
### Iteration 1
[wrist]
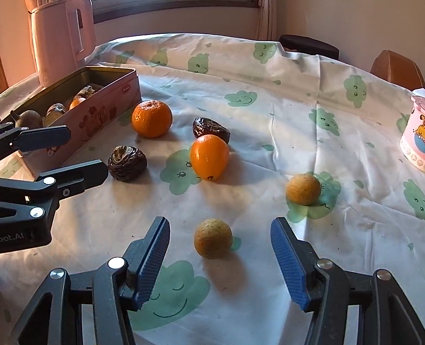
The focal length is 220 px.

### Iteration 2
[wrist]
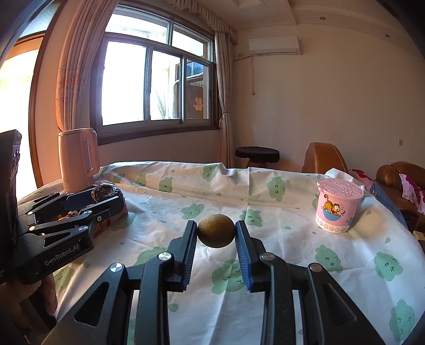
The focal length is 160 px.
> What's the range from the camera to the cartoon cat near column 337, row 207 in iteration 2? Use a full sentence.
The cartoon cat near column 337, row 207 in iteration 2 is at a depth of 23 cm.
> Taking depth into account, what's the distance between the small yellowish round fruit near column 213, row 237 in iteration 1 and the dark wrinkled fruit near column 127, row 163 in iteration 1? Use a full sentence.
The direct distance between the small yellowish round fruit near column 213, row 237 in iteration 1 and the dark wrinkled fruit near column 127, row 163 in iteration 1 works out to 10 cm.
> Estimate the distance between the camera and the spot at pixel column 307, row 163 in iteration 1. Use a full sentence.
The depth of the spot at pixel column 307, row 163 in iteration 1 is 20 cm.
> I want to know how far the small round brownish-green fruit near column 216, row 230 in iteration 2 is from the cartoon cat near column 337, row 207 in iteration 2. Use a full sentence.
In the real scene, the small round brownish-green fruit near column 216, row 230 in iteration 2 and the cartoon cat near column 337, row 207 in iteration 2 are separated by 25 cm, point to point.
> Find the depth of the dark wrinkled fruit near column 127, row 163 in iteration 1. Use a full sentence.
Measured from the camera, the dark wrinkled fruit near column 127, row 163 in iteration 1 is 18 cm away.
